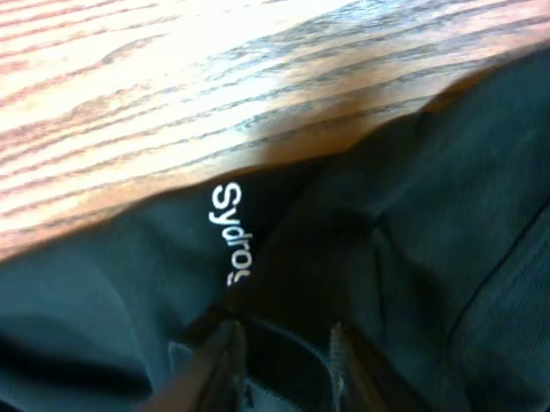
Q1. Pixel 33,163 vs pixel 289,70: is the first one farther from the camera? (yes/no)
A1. Yes.

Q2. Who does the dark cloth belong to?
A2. The photo doesn't show who owns it, so I can't tell.

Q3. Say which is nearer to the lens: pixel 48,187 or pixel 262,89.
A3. Pixel 262,89.

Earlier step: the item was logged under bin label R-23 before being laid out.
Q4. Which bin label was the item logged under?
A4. Bin label R-23

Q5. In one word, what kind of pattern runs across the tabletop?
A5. Woodgrain

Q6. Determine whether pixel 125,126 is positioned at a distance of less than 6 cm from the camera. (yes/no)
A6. No.

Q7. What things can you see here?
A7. A dark piece of fabric with white lettering, a wooden surface, and two dark gripper tips at the bottom edge.

